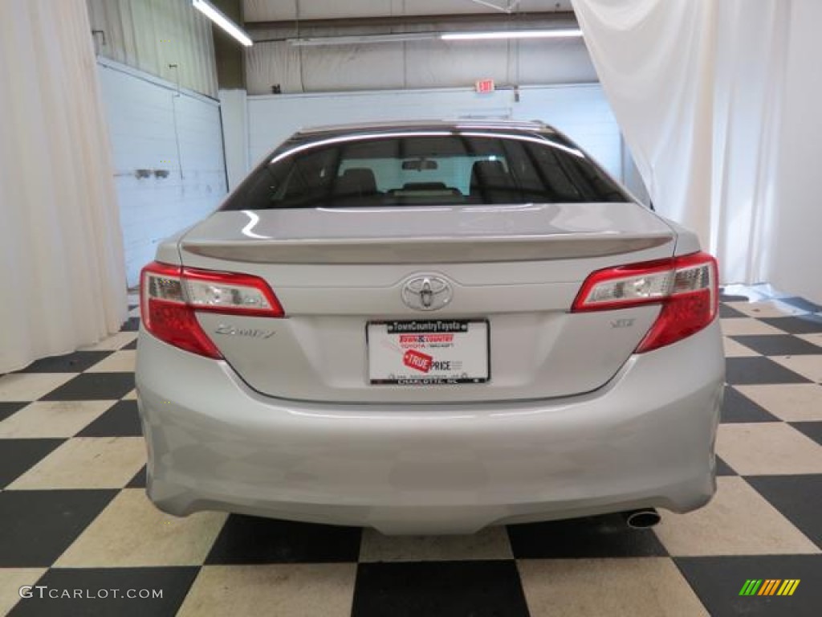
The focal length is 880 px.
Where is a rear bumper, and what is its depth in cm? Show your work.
Position in the image: (433, 447)
Edges: (149, 451), (713, 443)
Size in the image = sqrt((713 - 149)^2 + (451 - 443)^2) = 564 px
True size ≈ 154.8 cm
Distance from the camera = focal length * true size / size in the image = 880 * 154.8 / 564 = 241.5 cm
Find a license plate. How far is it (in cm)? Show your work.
Position in the image: (429, 352)
Edges: (369, 353), (487, 350)
Size in the image = sqrt((487 - 369)^2 + (353 - 350)^2) = 118 px
True size ≈ 32.2 cm
Distance from the camera = focal length * true size / size in the image = 880 * 32.2 / 118 = 240.1 cm
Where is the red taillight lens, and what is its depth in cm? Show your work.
Position in the image: (658, 287)
Edges: (578, 294), (718, 296)
Size in the image = sqrt((718 - 578)^2 + (296 - 294)^2) = 140 px
True size ≈ 38.9 cm
Distance from the camera = focal length * true size / size in the image = 880 * 38.9 / 140 = 244.5 cm
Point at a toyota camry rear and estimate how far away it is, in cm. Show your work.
Position in the image: (429, 340)
Edges: (140, 340), (716, 336)
Size in the image = sqrt((716 - 140)^2 + (340 - 336)^2) = 576 px
True size ≈ 158.4 cm
Distance from the camera = focal length * true size / size in the image = 880 * 158.4 / 576 = 242.0 cm
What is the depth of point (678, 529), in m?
3.160
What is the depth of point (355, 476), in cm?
241.1
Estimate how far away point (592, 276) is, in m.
2.394
